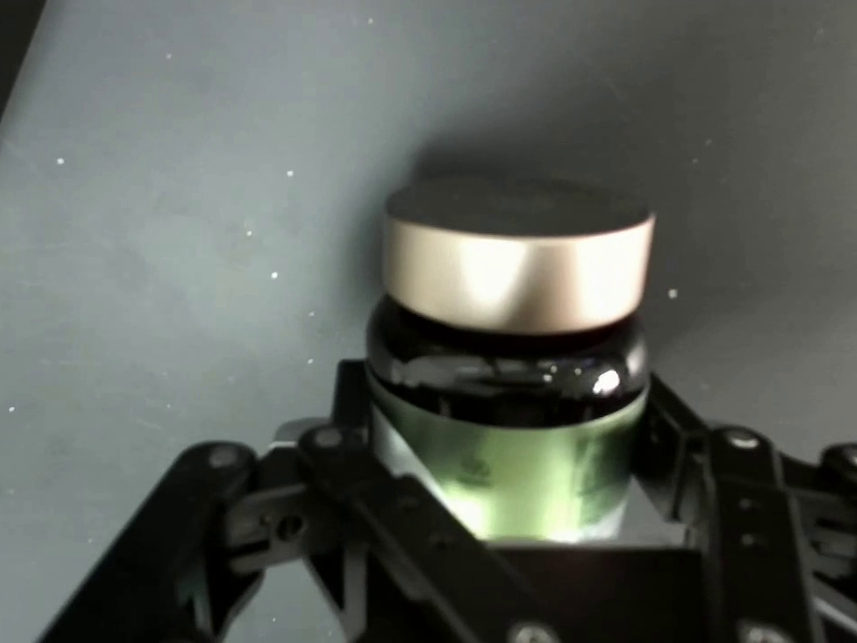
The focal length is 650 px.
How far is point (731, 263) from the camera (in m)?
0.182
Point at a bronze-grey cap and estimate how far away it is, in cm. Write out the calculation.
Location: (518, 253)
Opposite edges: (384, 247), (646, 264)
Size in pixels = √((646 − 384)² + (264 − 247)²) = 263 px
Actual size ≈ 5.4 cm
Depth = focal length × actual size ÷ size in pixels = 650 × 5.4 ÷ 263 = 13.3 cm
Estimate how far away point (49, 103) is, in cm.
17.9
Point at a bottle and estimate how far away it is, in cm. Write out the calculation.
Location: (505, 349)
Opposite edges: (367, 355), (647, 364)
Size in pixels = √((647 − 367)² + (364 − 355)²) = 280 px
Actual size ≈ 6.0 cm
Depth = focal length × actual size ÷ size in pixels = 650 × 6.0 ÷ 280 = 13.9 cm
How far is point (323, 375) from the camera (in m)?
0.208
